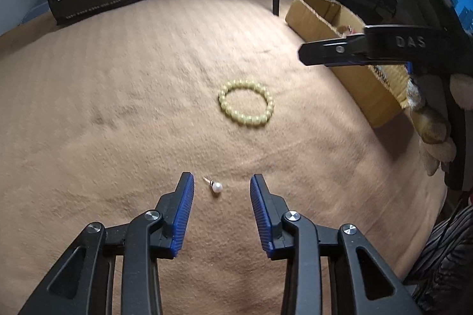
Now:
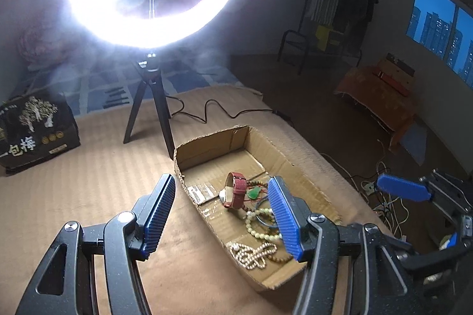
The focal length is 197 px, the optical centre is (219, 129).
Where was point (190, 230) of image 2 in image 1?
hidden
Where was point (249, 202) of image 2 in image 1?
hidden
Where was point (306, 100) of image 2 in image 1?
hidden
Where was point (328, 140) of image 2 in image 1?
hidden
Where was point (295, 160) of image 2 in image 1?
hidden
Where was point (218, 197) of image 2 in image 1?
hidden
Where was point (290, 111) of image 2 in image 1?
hidden
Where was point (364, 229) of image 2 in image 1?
on the gripper
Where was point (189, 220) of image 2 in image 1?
hidden
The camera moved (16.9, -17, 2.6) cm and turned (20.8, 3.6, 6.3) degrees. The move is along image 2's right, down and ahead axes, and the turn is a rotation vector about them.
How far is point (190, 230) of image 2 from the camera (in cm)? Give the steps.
Match in image 1: hidden, so can't triangulate
Estimated depth ≈ 27.5 cm
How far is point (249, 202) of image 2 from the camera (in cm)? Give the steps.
Match in image 1: hidden, so can't triangulate
Estimated depth ≈ 32.2 cm
